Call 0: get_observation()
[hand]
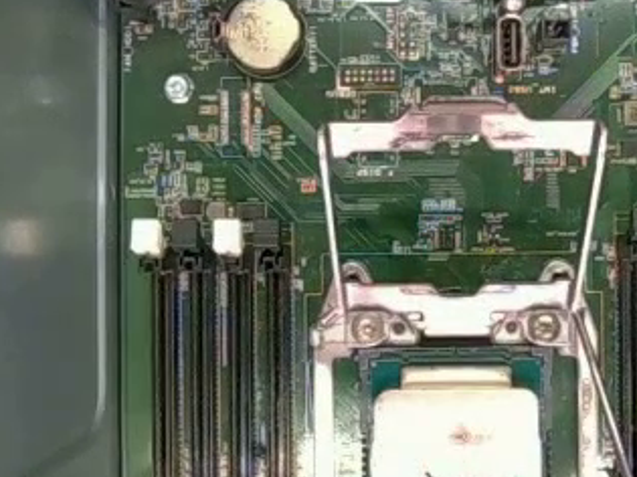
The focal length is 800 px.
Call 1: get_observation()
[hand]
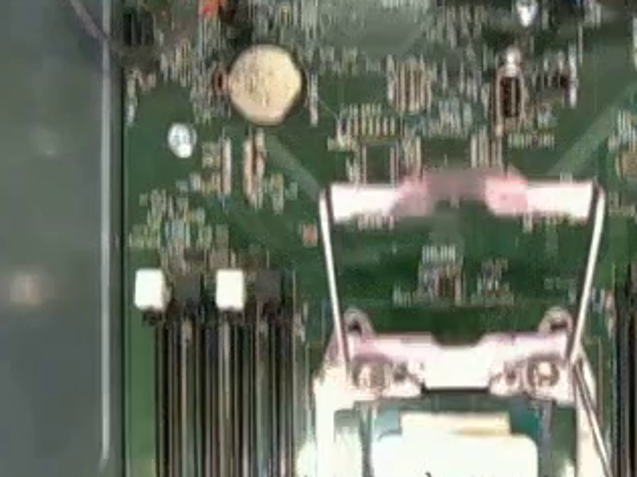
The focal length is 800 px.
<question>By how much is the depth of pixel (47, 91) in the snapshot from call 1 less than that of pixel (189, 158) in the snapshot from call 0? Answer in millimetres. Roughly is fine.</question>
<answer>30 millimeters</answer>
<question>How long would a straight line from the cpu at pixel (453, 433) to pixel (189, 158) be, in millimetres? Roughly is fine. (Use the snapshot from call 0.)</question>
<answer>approx. 102 millimeters</answer>
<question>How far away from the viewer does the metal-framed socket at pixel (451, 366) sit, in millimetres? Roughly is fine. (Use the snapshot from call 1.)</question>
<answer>approx. 208 millimeters</answer>
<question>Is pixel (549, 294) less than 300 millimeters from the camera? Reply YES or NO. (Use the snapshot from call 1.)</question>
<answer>YES</answer>
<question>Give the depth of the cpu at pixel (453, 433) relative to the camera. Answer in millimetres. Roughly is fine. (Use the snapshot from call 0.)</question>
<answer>approx. 207 millimeters</answer>
